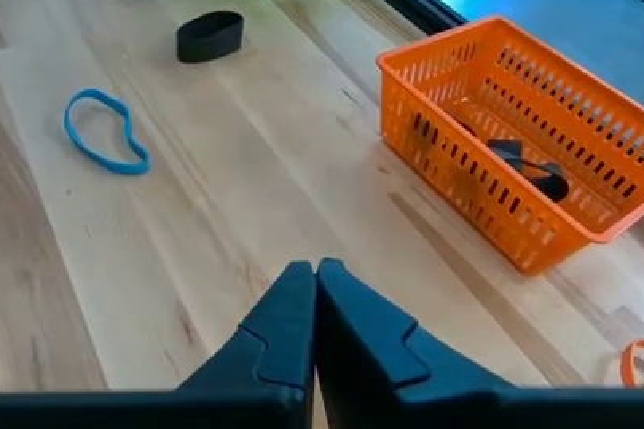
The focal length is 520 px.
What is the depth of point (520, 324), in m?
0.258
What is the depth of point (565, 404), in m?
0.035
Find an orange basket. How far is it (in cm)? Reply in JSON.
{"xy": [547, 145], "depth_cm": 33.4}
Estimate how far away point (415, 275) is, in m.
0.271
